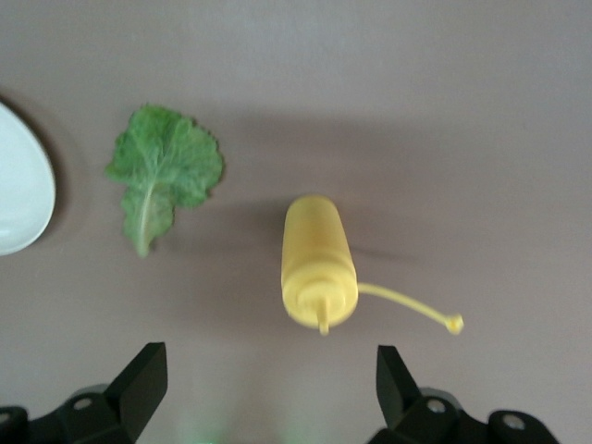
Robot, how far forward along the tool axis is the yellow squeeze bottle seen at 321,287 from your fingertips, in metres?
0.115 metres
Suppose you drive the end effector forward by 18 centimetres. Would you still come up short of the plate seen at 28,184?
Yes
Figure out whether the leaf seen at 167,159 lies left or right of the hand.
Left
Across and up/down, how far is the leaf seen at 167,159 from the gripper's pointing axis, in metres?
0.131 metres left and 0.103 metres up
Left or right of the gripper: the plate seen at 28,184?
Left
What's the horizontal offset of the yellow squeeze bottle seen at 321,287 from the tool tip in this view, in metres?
0.030 metres right
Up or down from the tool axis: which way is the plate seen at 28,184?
Up
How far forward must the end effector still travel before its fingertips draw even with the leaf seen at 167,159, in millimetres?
246 millimetres
